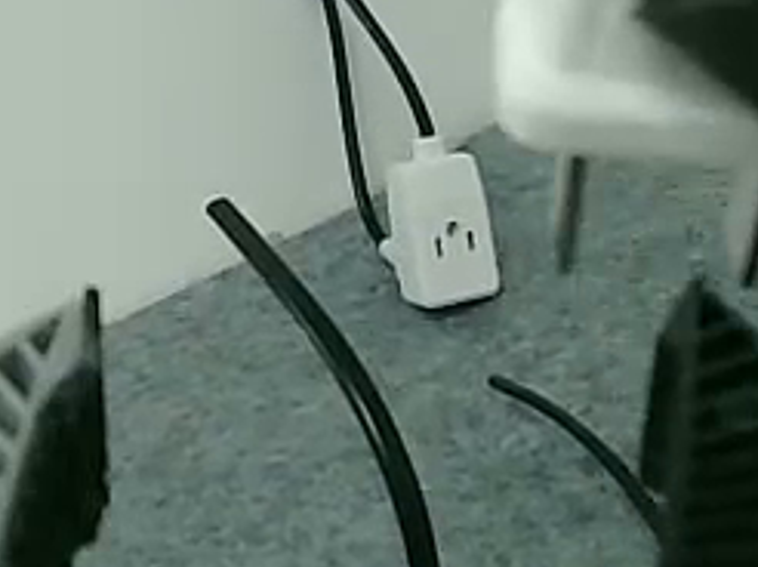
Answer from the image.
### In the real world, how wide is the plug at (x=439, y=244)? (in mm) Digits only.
35

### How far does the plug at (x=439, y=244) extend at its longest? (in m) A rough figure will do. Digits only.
0.06

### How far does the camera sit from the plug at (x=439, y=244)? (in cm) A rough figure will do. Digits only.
48

